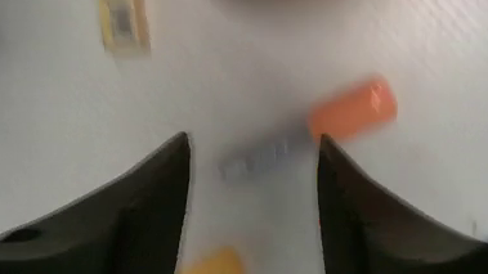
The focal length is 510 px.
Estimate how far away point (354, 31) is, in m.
0.28
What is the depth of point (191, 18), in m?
0.29
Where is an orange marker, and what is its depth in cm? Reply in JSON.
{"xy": [365, 107], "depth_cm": 26.4}
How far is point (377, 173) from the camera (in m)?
0.28
